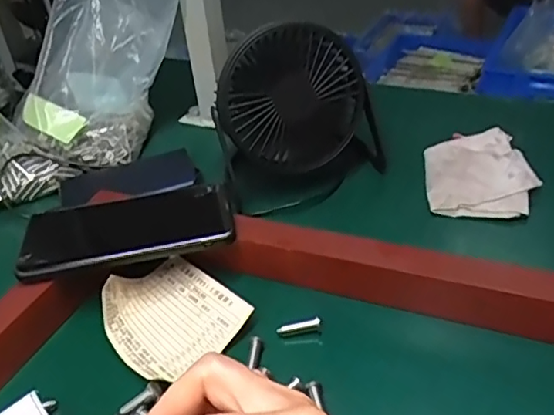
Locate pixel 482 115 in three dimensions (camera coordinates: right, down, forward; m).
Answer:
(0.233, -0.104, 0.649)

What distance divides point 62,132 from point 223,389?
414 millimetres

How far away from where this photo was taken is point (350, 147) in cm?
58.7

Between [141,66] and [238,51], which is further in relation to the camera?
[141,66]

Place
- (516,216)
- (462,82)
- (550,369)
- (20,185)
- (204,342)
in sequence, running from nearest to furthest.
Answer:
1. (550,369)
2. (204,342)
3. (516,216)
4. (20,185)
5. (462,82)

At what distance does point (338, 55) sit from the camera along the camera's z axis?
1.621 ft

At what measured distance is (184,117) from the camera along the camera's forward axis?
2.171ft

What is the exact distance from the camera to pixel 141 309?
429 millimetres

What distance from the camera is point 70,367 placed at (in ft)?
1.283

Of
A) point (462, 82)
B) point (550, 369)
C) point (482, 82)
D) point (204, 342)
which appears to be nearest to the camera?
point (550, 369)

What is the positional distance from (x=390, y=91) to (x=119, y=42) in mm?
339

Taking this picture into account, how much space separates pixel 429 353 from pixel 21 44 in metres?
0.647

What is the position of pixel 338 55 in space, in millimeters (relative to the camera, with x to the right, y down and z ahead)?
(53, -131, 494)

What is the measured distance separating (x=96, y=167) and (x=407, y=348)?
1.167ft

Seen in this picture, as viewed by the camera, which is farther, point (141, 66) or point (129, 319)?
point (141, 66)

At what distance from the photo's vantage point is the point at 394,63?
66.36 inches

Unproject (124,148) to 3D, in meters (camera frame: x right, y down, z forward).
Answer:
(-0.155, -0.060, 0.583)

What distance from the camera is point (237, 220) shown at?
1.475ft

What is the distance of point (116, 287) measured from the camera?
424mm

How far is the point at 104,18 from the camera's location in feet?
1.926

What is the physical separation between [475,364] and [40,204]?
426 millimetres

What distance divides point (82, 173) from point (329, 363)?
0.329 meters

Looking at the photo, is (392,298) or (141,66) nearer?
(392,298)
